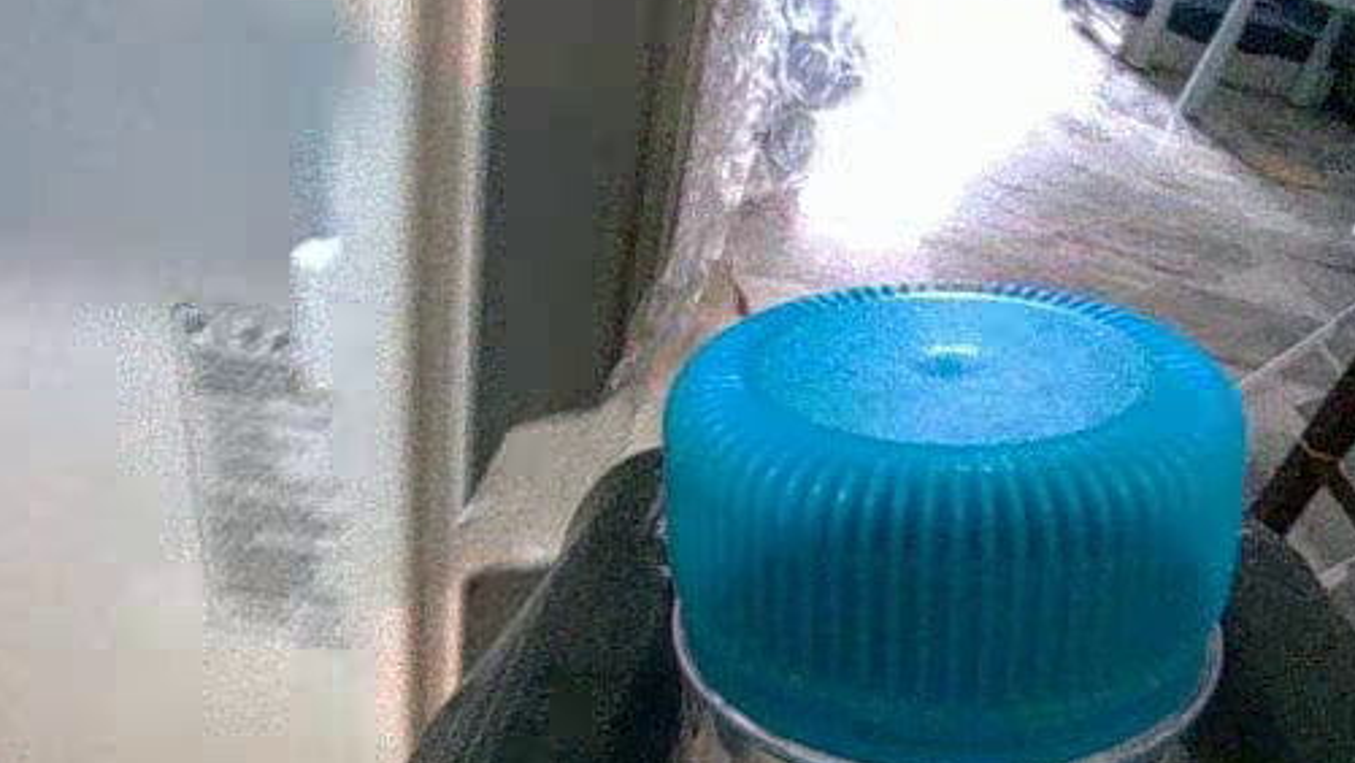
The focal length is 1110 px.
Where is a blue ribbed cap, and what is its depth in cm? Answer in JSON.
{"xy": [956, 501], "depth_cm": 5.5}
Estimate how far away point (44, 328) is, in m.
0.210
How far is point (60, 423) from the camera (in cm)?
22.4
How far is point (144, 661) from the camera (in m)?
0.261
